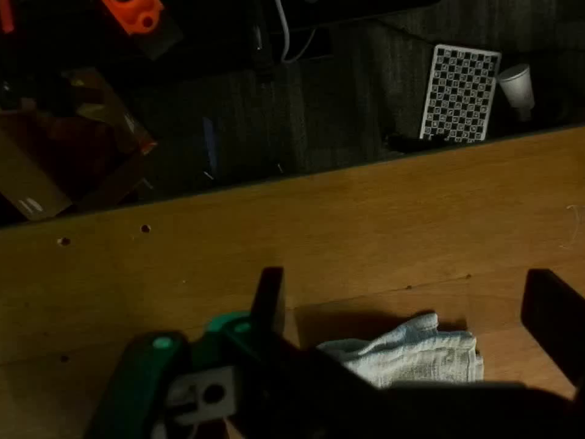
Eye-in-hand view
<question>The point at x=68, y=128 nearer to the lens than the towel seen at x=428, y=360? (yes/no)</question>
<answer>No.</answer>
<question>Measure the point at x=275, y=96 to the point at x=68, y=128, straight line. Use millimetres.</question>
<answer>511 millimetres.</answer>
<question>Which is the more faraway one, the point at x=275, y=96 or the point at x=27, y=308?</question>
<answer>The point at x=275, y=96.</answer>
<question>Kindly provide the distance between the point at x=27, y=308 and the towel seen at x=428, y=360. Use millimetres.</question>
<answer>430 millimetres.</answer>
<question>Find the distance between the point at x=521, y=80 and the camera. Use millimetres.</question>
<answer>1162 millimetres.</answer>
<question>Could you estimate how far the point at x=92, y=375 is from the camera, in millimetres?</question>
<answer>502 millimetres.</answer>
